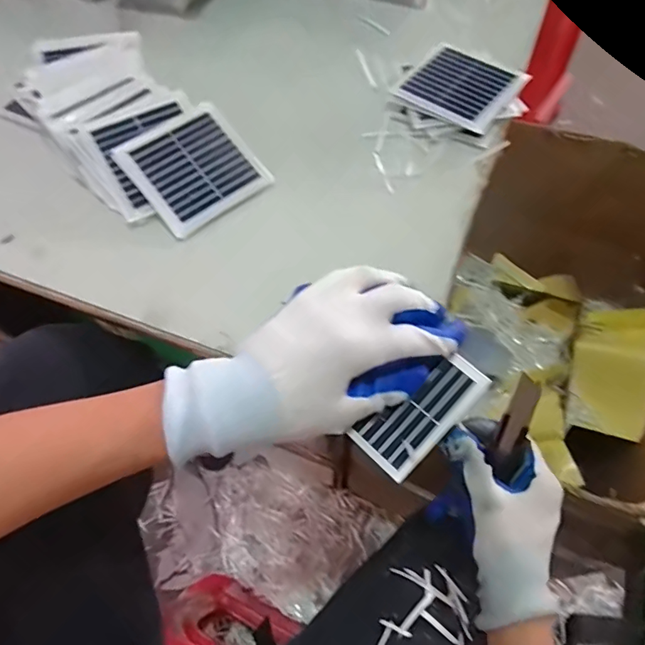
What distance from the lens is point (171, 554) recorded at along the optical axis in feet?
3.203

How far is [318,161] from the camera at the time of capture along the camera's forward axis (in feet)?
2.205

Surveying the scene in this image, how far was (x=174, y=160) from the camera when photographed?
0.405 metres

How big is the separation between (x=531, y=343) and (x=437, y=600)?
54.2cm

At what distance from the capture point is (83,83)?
44.0cm

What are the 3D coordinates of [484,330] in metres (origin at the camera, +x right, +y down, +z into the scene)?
(0.291, 0.015, 0.868)

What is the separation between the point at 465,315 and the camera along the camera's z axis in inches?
34.55

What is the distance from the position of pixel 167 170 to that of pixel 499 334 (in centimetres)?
66.4

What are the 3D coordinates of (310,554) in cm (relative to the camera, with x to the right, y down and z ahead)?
(-2.1, 42.2, 88.0)

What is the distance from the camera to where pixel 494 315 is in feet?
2.895

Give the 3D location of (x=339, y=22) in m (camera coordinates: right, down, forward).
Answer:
(0.021, -0.370, 0.595)

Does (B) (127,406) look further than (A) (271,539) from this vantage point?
No

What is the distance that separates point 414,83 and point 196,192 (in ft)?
0.740

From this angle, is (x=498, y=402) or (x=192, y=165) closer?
(x=192, y=165)

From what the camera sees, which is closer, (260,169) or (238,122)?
(260,169)

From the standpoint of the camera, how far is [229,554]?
941 millimetres

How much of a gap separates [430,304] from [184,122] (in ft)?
0.881

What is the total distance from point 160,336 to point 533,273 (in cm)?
86.9

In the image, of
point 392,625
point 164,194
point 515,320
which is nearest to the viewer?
point 164,194

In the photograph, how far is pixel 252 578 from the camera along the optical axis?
0.874m

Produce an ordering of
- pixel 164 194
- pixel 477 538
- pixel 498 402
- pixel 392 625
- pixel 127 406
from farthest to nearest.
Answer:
pixel 498 402
pixel 392 625
pixel 164 194
pixel 477 538
pixel 127 406

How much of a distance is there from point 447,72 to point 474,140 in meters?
0.079

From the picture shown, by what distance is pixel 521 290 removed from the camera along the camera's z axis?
0.915 m
